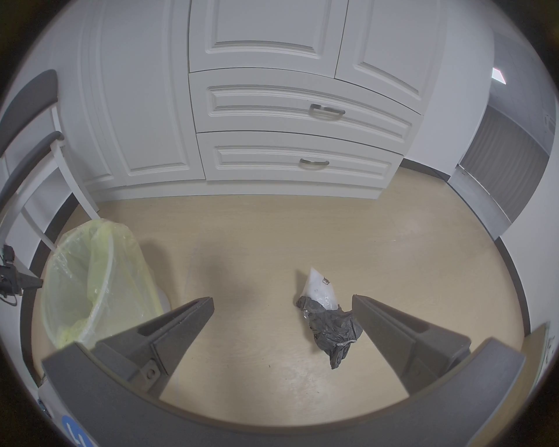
### how far the surface at (308, 325) from the surface at (367, 331)
31.1 cm

### distance camera the surface at (308, 325)
31.9 cm

### I want the one farther from the camera, the surface at (275, 336) or the surface at (319, 164).
the surface at (319, 164)

